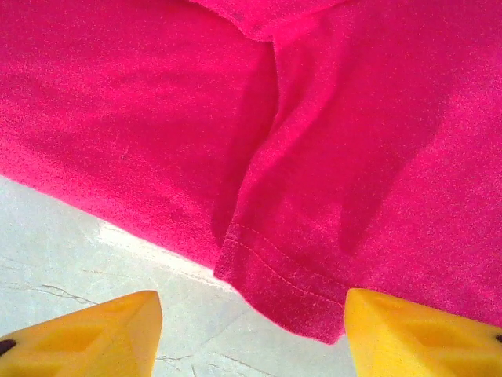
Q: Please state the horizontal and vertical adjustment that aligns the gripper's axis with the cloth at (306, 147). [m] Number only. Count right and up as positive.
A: 0.022, 0.033
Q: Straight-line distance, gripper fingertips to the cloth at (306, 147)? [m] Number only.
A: 0.066
